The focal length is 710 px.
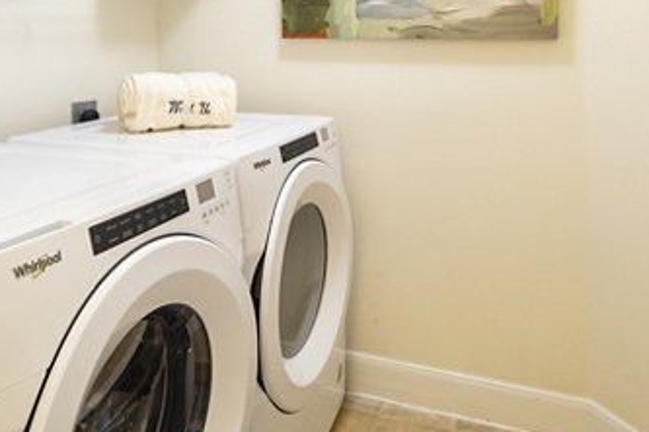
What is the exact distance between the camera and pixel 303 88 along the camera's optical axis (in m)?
2.22

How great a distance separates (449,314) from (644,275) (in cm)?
59

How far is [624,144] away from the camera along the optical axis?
5.79ft

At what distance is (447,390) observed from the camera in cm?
219

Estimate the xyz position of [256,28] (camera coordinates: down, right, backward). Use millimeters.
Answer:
(-606, -219, -2255)

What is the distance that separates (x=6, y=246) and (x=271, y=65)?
4.92 feet

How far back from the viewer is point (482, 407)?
215 cm

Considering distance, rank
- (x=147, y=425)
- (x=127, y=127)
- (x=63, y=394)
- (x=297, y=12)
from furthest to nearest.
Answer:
1. (x=297, y=12)
2. (x=127, y=127)
3. (x=147, y=425)
4. (x=63, y=394)

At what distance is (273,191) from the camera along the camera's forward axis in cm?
156

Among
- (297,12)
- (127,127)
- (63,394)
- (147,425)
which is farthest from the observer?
(297,12)

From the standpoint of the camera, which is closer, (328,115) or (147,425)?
(147,425)

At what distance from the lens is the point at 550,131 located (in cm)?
193

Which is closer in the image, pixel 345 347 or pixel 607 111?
pixel 607 111

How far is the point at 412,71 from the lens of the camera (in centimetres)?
207

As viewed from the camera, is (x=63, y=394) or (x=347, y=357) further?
(x=347, y=357)

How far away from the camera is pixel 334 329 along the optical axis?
198cm

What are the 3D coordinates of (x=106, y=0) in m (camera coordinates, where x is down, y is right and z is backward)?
(-0.66, -0.67, -2.15)

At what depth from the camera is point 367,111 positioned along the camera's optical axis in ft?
7.04

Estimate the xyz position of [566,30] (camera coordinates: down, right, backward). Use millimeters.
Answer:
(-503, 653, -1873)

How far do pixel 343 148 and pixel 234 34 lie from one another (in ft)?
1.73

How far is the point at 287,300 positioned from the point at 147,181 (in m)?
0.77

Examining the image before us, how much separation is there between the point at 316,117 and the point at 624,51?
863mm

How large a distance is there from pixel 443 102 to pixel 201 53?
0.84m
